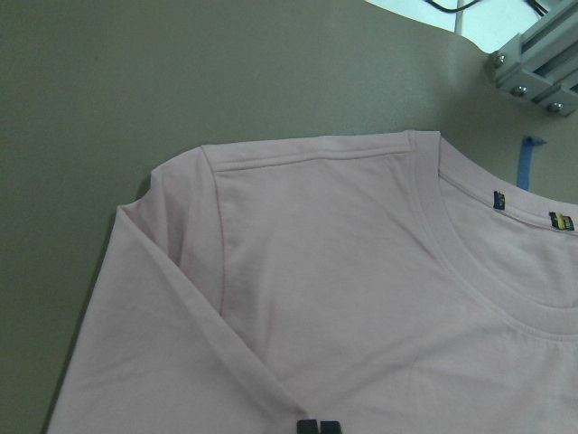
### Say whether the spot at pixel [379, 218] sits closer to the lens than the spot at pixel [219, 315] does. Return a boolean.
False

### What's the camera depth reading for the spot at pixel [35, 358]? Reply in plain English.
In camera coordinates, the spot at pixel [35, 358] has a depth of 179 millimeters.

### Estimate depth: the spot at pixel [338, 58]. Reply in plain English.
The spot at pixel [338, 58] is at a depth of 271 millimeters.

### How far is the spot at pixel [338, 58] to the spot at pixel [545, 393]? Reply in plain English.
The vector from the spot at pixel [338, 58] to the spot at pixel [545, 393] has a length of 240 millimeters.

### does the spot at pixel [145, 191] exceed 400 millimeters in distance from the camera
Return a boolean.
False

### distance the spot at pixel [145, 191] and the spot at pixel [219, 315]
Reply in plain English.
The distance from the spot at pixel [145, 191] to the spot at pixel [219, 315] is 72 millimeters.

